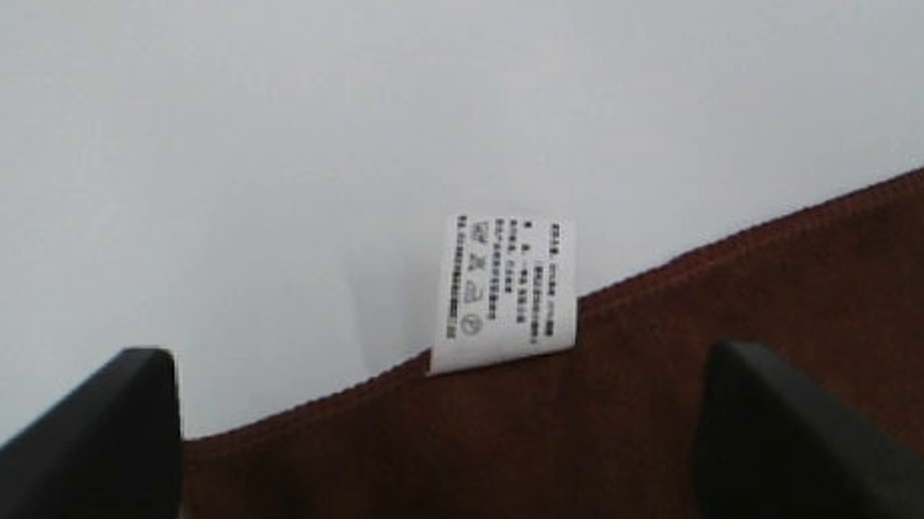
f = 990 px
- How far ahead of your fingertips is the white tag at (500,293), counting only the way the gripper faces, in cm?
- approximately 8.3 centimeters
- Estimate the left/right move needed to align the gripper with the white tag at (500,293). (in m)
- 0.015 meters right
